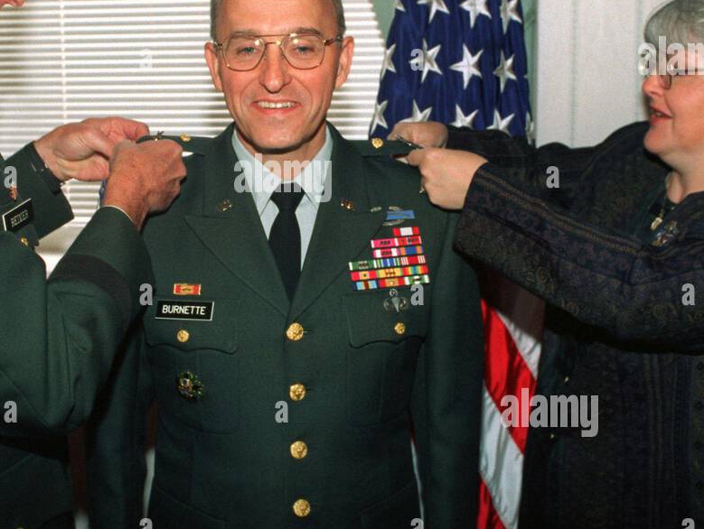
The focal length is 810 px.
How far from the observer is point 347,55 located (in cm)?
204

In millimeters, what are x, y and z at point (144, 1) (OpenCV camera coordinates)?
(-907, -1150, 3436)

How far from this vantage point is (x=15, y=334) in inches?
54.3

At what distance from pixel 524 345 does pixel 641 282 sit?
1.19 metres

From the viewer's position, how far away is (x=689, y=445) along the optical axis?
220 cm

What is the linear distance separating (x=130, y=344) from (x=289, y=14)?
34.9 inches

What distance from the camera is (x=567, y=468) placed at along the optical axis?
2.36 meters

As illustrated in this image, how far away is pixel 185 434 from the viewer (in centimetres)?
200

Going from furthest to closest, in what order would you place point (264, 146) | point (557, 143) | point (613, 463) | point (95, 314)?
point (557, 143) → point (613, 463) → point (264, 146) → point (95, 314)

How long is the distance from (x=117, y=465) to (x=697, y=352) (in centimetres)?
150

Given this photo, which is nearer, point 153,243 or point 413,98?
point 153,243

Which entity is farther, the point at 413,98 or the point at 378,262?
the point at 413,98

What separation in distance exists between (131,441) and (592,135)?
2.13 meters

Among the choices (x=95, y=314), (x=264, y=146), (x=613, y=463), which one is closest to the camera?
(x=95, y=314)

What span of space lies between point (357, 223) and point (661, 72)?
891 millimetres

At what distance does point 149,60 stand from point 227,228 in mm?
1789

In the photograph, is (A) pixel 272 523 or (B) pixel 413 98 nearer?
(A) pixel 272 523

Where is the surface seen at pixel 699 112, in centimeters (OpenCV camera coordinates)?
(86, -38, 209)

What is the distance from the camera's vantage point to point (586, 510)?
92.1 inches

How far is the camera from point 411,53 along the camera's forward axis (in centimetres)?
305

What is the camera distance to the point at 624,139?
2.53m

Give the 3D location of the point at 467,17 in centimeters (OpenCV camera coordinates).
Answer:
(43, -92, 302)

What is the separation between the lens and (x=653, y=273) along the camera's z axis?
6.55 ft
